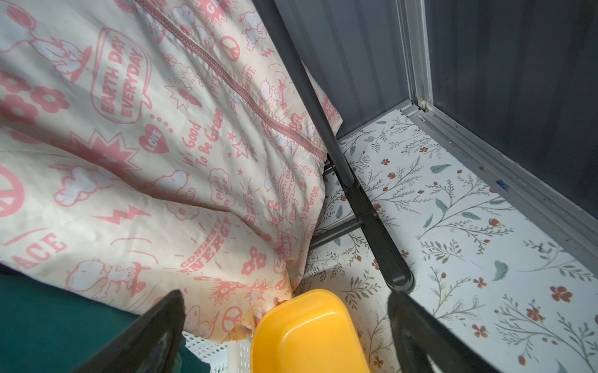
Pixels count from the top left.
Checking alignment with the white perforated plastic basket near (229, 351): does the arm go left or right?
left
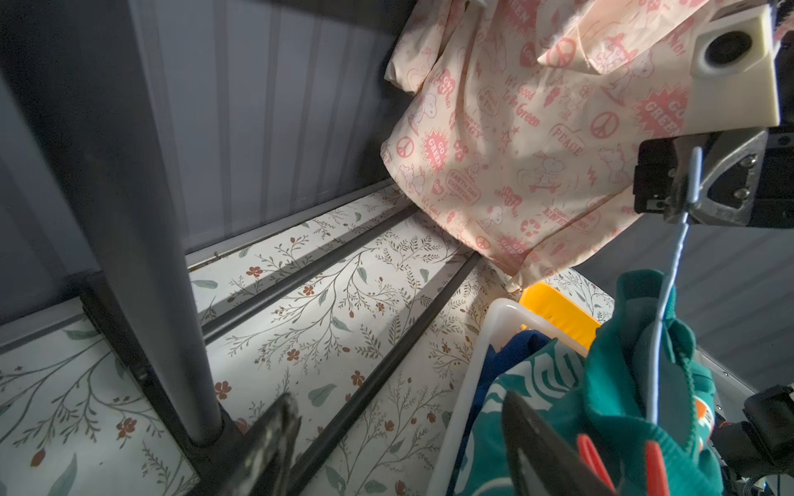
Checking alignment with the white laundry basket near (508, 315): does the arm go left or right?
right
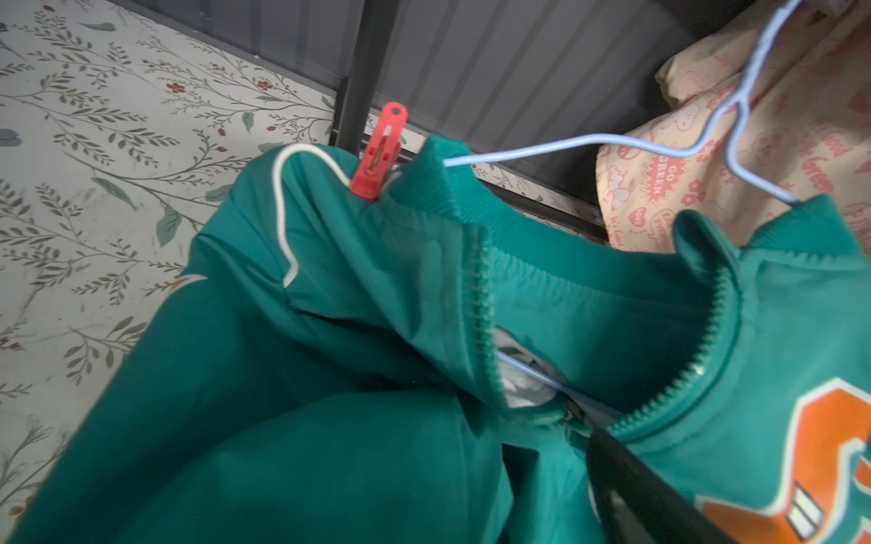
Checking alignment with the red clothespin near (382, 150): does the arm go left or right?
left
